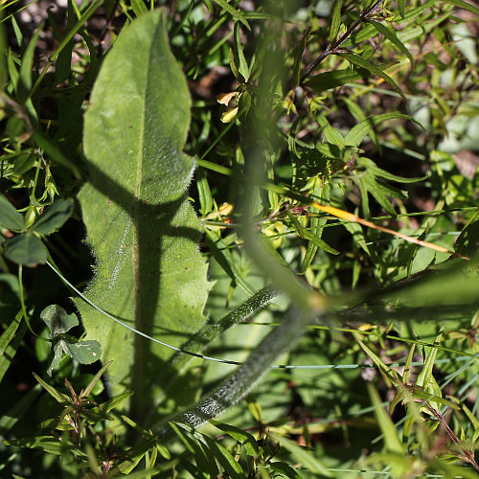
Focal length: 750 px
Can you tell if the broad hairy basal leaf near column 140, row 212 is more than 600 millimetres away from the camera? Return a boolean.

False

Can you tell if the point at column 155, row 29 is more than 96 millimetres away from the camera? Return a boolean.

True

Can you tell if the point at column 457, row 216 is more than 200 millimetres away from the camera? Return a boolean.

True

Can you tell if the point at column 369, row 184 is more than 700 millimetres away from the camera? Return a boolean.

False

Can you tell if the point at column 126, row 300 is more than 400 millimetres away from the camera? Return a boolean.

False

